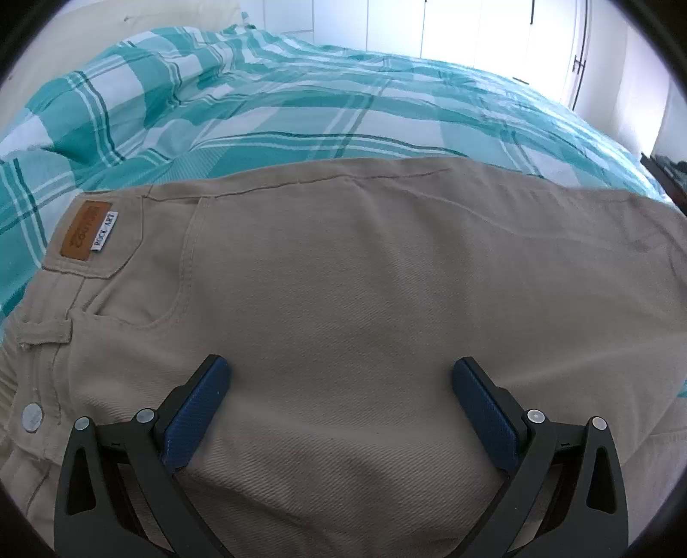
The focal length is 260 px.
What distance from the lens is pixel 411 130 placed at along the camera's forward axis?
20.8 cm

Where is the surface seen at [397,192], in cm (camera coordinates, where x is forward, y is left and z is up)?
(14.4, -3.3, 5.3)

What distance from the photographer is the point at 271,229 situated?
0.429 ft

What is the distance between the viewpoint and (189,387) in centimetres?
7.2

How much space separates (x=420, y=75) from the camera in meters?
0.498

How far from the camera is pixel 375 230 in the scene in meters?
0.131

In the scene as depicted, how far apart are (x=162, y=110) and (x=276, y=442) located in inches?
19.61

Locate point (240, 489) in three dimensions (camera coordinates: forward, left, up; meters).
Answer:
(0.058, 0.030, -0.063)

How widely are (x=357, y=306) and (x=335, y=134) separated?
0.162 m

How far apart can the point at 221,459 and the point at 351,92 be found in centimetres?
39.4

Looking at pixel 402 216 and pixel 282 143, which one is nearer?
pixel 402 216

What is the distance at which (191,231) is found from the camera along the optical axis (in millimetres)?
131

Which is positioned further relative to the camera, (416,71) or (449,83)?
(416,71)

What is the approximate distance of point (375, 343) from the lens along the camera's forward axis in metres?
0.097

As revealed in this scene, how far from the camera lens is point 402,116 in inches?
9.11

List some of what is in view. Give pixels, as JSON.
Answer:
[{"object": "brown leather label", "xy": [82, 232]}]

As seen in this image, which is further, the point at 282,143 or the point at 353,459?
the point at 282,143
